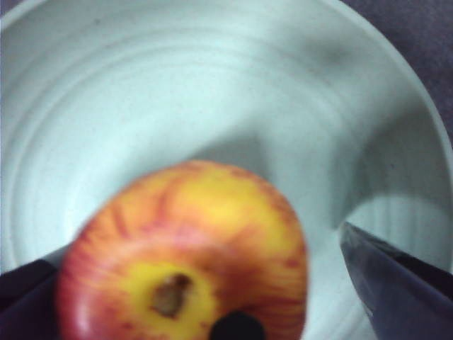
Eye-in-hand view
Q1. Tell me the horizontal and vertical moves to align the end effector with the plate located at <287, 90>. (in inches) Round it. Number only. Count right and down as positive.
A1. (+1, -2)

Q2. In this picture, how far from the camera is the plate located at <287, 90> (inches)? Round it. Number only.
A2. 5

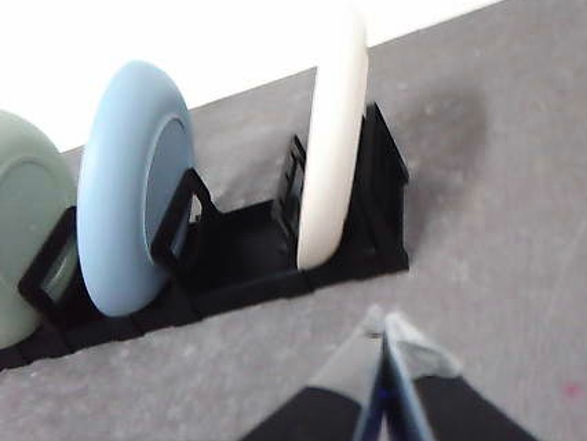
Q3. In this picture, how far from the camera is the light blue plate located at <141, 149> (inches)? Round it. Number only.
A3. 17

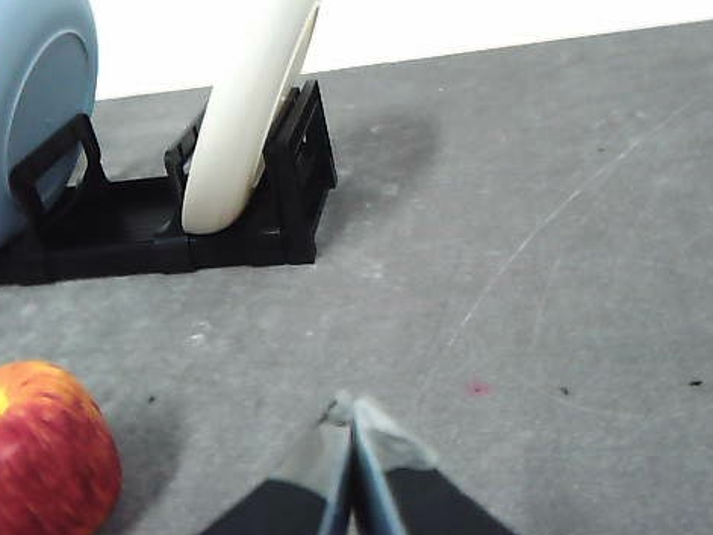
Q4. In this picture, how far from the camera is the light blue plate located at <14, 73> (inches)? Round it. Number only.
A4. 15

